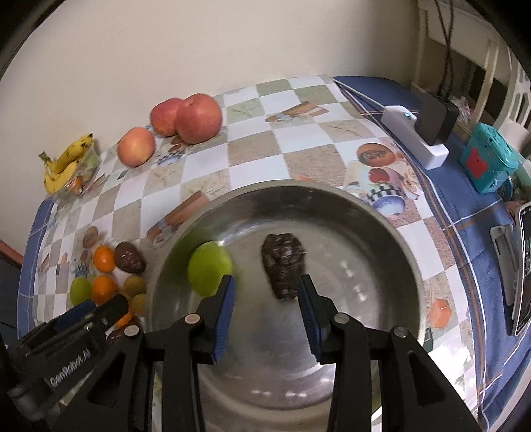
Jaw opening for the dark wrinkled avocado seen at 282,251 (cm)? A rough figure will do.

I'd say 3 centimetres.

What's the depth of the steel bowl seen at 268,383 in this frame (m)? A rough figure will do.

About 0.14 metres from the camera.

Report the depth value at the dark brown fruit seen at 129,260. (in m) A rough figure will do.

It's about 0.19 metres away.

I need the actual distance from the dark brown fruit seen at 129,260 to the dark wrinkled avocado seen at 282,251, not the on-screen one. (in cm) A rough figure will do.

About 17 centimetres apart.

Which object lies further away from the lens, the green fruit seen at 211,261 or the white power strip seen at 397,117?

The white power strip is further.

